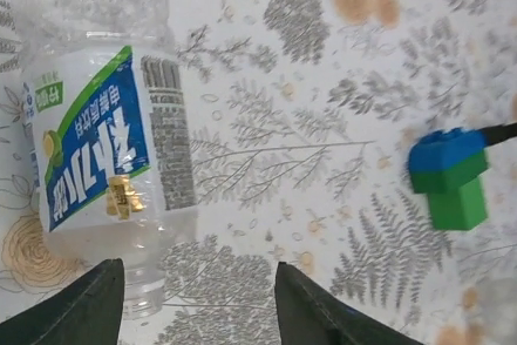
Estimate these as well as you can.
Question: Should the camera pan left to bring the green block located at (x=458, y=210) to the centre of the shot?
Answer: no

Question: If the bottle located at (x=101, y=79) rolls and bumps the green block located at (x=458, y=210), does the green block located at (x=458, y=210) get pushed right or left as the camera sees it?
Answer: right

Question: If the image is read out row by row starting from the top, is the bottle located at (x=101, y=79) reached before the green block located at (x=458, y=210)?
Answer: yes

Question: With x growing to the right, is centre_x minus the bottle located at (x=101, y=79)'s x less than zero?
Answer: no

